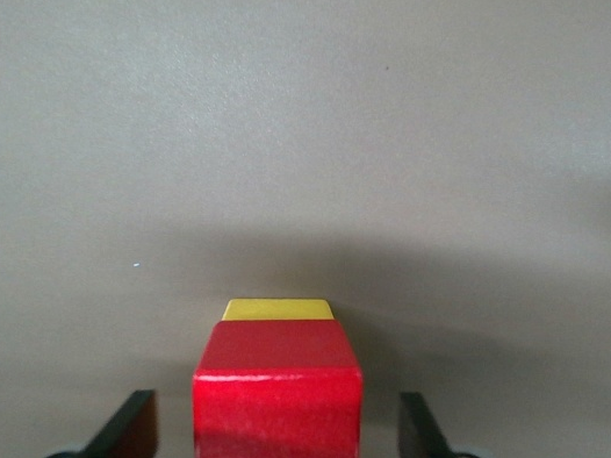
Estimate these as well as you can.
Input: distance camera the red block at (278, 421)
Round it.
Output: The camera is 14 centimeters from the red block at (278, 421).
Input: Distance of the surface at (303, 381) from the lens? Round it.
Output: Looks like 14 centimeters.
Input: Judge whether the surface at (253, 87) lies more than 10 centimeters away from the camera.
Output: yes
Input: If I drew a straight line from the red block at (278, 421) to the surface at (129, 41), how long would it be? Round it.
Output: I get 18 centimeters.
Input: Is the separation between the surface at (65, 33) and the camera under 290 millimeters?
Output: yes
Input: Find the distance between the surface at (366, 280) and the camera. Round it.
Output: Its depth is about 23 centimeters.
